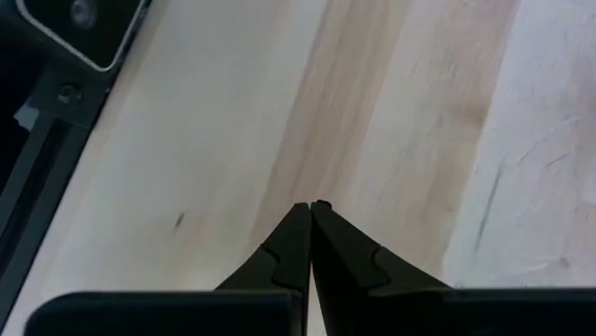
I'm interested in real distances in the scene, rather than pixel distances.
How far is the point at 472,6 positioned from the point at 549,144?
0.065m

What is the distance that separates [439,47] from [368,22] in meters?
0.031

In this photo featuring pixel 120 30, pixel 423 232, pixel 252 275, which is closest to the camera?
pixel 252 275

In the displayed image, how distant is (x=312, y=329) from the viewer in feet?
0.418

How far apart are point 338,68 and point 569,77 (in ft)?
0.321

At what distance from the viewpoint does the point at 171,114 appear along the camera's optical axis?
0.130 meters

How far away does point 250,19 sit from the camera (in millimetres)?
136

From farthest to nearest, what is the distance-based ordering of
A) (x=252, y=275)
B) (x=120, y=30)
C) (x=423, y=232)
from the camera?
(x=423, y=232), (x=120, y=30), (x=252, y=275)

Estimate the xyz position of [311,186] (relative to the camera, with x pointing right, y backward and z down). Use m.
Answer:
(0.005, -0.132, 0.007)

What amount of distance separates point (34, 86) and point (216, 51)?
6.9cm

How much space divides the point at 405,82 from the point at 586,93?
0.077 meters

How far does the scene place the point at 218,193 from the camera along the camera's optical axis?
0.129 metres

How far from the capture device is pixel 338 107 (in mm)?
136

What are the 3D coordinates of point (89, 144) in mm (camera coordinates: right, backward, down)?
(-79, -126, -9)

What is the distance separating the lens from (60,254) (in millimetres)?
122

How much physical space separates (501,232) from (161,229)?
131 millimetres

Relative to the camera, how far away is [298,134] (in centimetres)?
13.3

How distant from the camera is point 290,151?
0.435 ft

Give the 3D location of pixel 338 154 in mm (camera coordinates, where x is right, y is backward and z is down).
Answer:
(15, -134, -5)

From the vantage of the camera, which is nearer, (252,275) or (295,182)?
(252,275)

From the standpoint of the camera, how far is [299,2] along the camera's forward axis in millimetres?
138

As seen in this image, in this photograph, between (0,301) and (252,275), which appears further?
(0,301)
